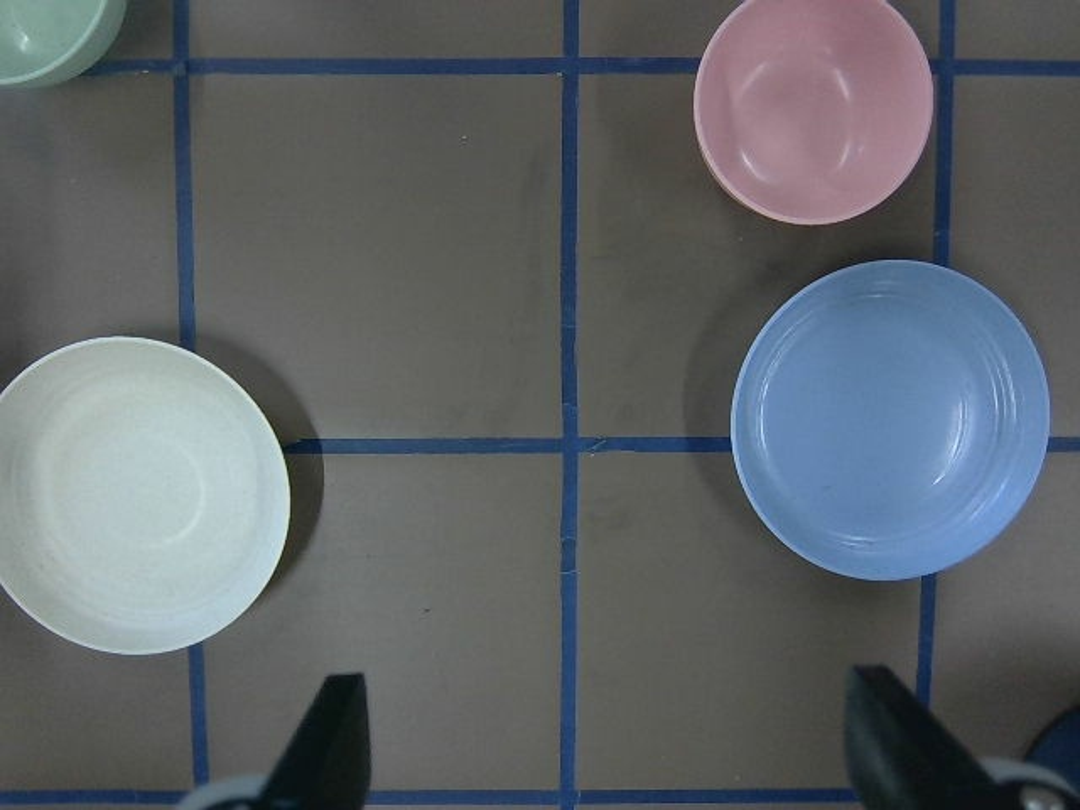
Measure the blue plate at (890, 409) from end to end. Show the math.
Real span ~ 19.9 cm
Edges: (776, 534), (1005, 305)
Span in the image = sqrt((1005 - 776)**2 + (534 - 305)**2) = 324 px
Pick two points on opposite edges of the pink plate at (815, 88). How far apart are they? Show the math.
Real span ~ 13.5 cm
Edges: (694, 112), (932, 112)
Span in the image = 932 - 694 = 238 px
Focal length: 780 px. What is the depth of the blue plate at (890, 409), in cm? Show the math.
Distance = focal length * real span / span in the image = 780 * 19.9 / 324 = 47.9 cm
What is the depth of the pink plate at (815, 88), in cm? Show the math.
Distance = focal length * real span / span in the image = 780 * 13.5 / 238 = 44.2 cm
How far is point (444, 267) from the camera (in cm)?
50.3
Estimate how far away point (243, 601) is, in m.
0.495
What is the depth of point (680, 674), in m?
0.524
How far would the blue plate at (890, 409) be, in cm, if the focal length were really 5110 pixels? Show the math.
Distance = focal length * real span / span in the image = 5110 * 19.9 / 324 = 313.9 cm
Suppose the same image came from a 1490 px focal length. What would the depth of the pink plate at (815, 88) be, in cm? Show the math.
Distance = focal length * real span / span in the image = 1490 * 13.5 / 238 = 84.5 cm
